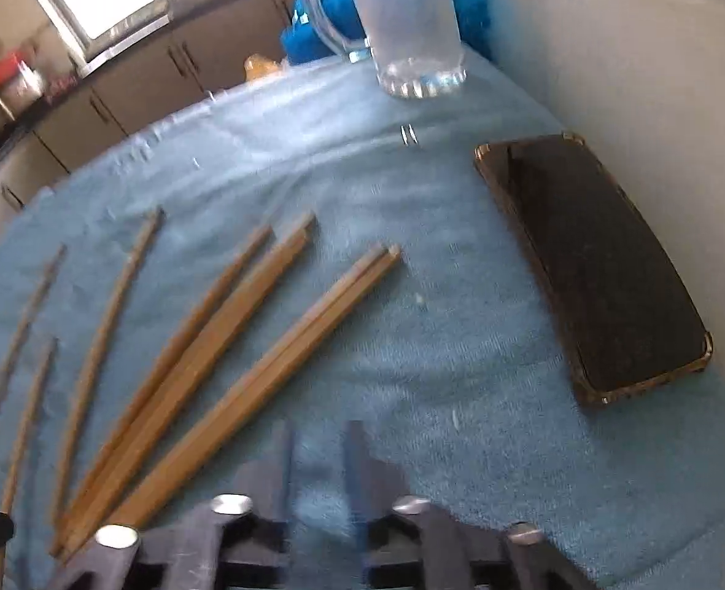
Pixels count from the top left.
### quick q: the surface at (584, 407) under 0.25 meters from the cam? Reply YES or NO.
YES

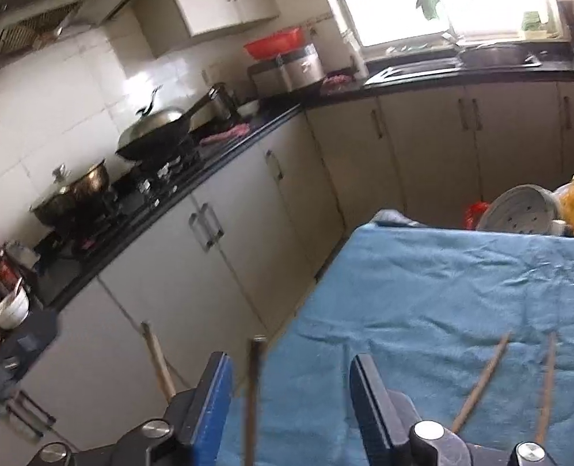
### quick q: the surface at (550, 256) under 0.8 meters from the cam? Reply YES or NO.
YES

